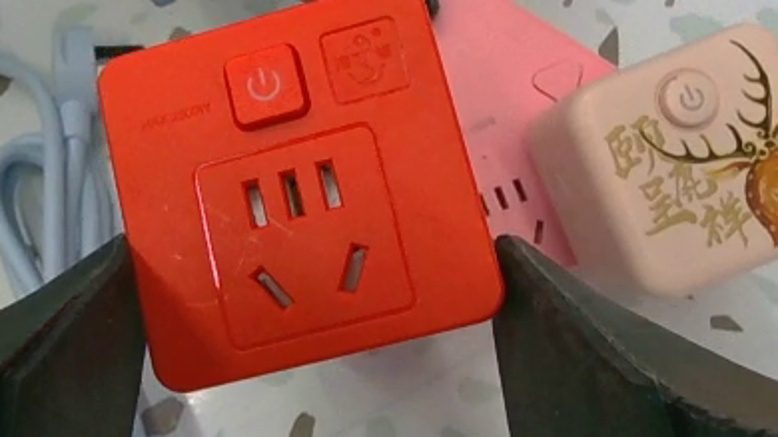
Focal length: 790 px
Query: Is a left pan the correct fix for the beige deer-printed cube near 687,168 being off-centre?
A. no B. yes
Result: A
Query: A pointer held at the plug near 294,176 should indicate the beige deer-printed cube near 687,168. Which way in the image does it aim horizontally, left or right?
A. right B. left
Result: A
